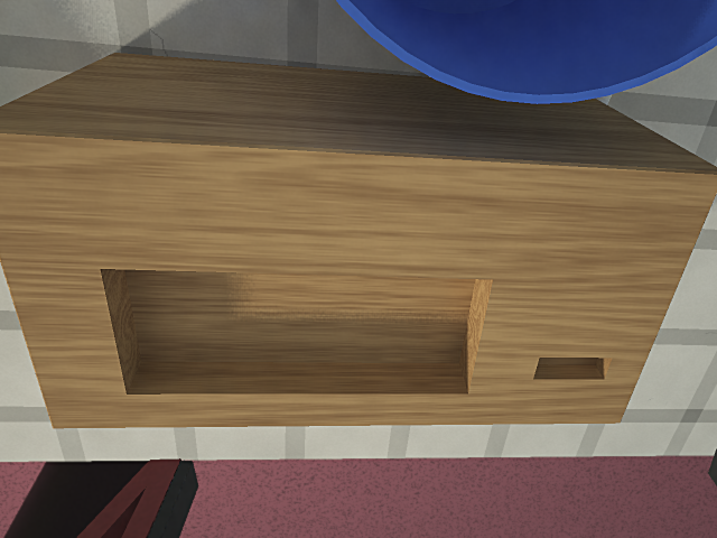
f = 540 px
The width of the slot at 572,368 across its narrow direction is 0.007 metres.
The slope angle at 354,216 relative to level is 0 deg.
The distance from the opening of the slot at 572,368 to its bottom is 0.005 metres.
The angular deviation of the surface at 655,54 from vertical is 3 deg.
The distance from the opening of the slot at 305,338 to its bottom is 0.011 metres.
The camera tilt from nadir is 31 deg.
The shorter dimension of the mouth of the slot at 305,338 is 0.031 metres.
